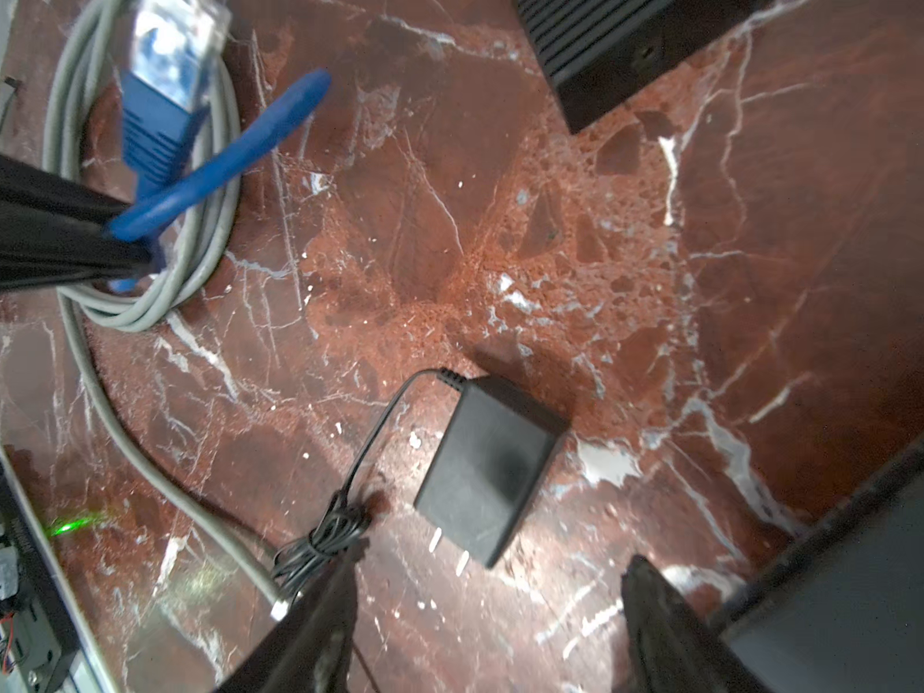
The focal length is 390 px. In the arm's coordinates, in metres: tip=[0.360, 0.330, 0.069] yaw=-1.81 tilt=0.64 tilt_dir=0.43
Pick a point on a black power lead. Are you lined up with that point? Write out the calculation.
Black power lead: at (301, 559)
Where the gripper would land, going straight down: (524, 521)
Error right in the picture ≈ -0.107 m
Error up in the picture ≈ -0.036 m
Picture right, in the arm's axes = (cos(yaw), sin(yaw)) = (cos(-1.81), sin(-1.81)) = (-0.237, -0.972)
Picture up, in the arm's axes = (-sin(yaw), cos(yaw)) = (0.972, -0.237)
Move = error right × picture right + error up × picture up = -0.107 × (-0.237, -0.972) + (-0.036) × (0.972, -0.237) = (-0.010, 0.113) m
Goal = tip + move = (0.360, 0.330) + (-0.010, 0.113) = (0.350, 0.443) m
Distance to move = √((-0.010)² + 0.113²) = 0.113 m
Lined up (within 0.02 m)? 0.113 ≥ 0.02, so no
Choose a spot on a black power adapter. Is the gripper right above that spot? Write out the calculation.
Black power adapter: at (505, 434)
Where the gripper would land, going straight down: (524, 521)
Error right in the picture ≈ -0.005 m
Error up in the picture ≈ 0.025 m
Picture right, in the arm's axes = (cos(yaw), sin(yaw)) = (cos(-1.81), sin(-1.81)) = (-0.237, -0.972)
Picture up, in the arm's axes = (-sin(yaw), cos(yaw)) = (0.972, -0.237)
Move = error right × picture right + error up × picture up = -0.005 × (-0.237, -0.972) + 0.025 × (0.972, -0.237) = (0.025, -0.001) m
Goal = tip + move = (0.360, 0.330) + (0.025, -0.001) = (0.385, 0.329) m
Distance to move = √(0.025² + (-0.001)²) = 0.025 m
Lined up (within 0.02 m)? 0.025 ≥ 0.02, so no
